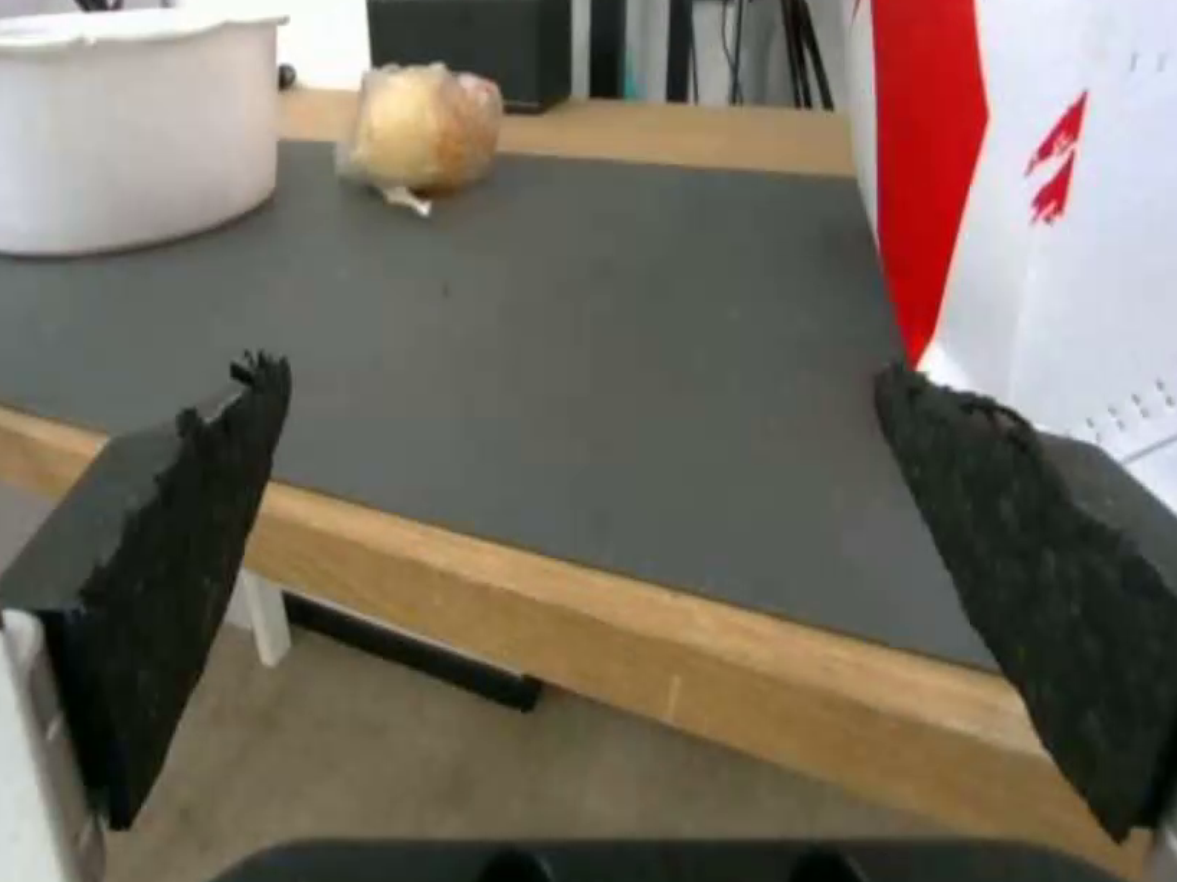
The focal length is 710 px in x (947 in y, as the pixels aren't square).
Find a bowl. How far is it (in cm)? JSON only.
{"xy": [91, 130], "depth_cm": 37.6}
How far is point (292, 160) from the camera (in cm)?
57.8
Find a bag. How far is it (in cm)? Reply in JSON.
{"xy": [1055, 154], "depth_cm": 17.2}
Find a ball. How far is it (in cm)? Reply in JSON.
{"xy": [423, 130], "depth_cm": 46.7}
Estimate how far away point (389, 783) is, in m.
1.198
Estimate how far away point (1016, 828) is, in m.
0.166
